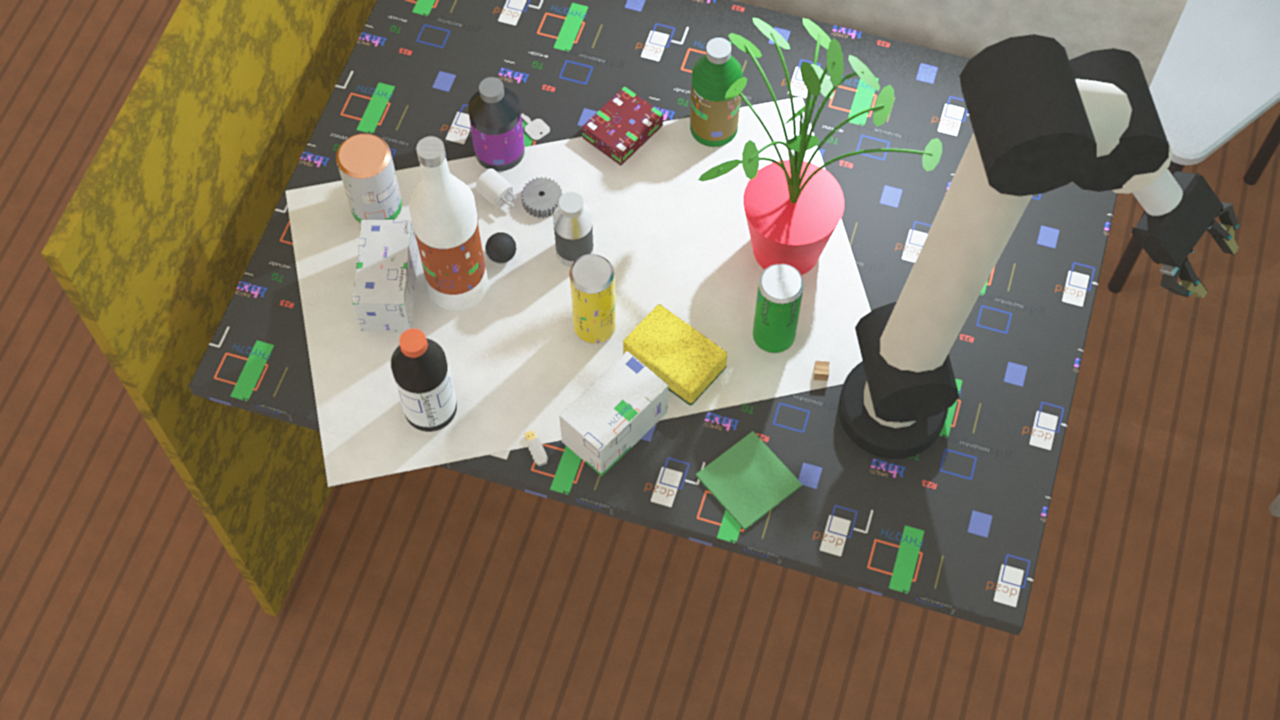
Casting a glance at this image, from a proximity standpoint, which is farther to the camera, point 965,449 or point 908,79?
point 908,79

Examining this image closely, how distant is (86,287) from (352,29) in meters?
0.74

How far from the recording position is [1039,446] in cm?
200.5

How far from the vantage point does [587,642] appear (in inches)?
111.98

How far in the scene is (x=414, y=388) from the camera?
191.2 cm

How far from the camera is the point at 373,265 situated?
2038mm

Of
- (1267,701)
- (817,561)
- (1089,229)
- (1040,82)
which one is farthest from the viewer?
(1267,701)

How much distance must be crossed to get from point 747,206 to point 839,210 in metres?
0.11

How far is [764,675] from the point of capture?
2817 mm

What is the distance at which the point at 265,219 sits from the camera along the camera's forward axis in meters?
2.34

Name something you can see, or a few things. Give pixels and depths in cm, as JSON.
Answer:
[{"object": "can", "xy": [369, 178], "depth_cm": 204.6}]

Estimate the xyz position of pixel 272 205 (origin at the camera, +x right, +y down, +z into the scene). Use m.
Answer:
(-0.515, -0.217, 2.352)

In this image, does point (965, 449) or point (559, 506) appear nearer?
point (965, 449)

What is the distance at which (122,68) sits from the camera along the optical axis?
340.0 centimetres

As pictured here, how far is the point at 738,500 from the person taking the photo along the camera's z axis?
1969 millimetres

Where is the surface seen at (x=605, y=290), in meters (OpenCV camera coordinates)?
(-0.040, -0.081, 1.960)

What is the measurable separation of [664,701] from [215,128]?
4.084 feet

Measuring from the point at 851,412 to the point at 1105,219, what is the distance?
45.3cm
